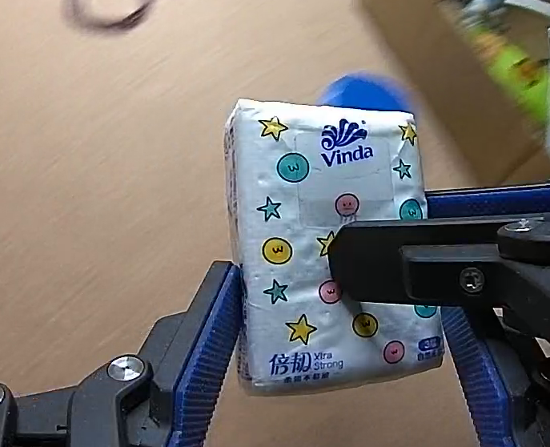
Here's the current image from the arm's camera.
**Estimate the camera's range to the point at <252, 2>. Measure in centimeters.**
approx. 27.3cm

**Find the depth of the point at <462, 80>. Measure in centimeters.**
approx. 23.0cm

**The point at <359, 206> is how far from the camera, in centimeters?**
approx. 12.5cm

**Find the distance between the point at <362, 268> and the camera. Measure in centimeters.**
approx. 11.3cm

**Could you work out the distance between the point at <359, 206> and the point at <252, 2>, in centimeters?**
approx. 19.7cm

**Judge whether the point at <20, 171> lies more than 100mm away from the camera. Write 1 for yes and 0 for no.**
1

